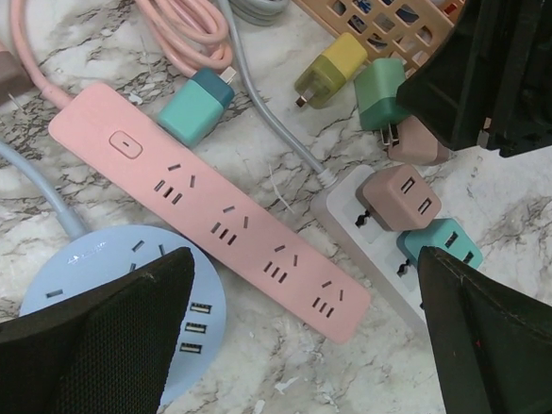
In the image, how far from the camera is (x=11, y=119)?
0.866ft

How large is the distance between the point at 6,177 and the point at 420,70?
0.255 metres

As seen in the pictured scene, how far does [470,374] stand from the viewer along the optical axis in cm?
9.5

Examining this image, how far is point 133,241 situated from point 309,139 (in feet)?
0.487

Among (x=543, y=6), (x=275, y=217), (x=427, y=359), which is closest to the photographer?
(x=543, y=6)

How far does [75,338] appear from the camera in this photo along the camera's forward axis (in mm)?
83

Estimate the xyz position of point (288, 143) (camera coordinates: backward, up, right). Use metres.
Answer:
(-0.307, 0.047, 0.010)

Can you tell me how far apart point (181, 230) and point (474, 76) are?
186 millimetres

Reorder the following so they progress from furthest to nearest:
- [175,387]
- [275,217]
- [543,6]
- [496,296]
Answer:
[275,217] > [175,387] > [543,6] > [496,296]

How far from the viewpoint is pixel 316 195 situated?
31.2 cm

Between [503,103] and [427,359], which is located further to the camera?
[427,359]

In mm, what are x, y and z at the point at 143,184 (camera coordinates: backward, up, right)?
(-254, 14, -78)

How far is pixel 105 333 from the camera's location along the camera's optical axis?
0.093 meters

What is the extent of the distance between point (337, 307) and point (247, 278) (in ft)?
0.220

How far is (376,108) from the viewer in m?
0.303

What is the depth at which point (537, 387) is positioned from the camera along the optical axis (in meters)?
0.065

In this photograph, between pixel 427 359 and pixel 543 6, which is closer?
pixel 543 6

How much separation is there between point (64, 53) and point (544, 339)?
303mm

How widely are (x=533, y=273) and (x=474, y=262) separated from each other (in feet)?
0.541

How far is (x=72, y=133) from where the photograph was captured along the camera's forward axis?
24.7cm

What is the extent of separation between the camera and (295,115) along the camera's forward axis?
0.317 m

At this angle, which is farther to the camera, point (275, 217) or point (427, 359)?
point (427, 359)

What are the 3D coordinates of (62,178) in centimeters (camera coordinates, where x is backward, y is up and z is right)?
(-26.9, 1.8, -13.1)
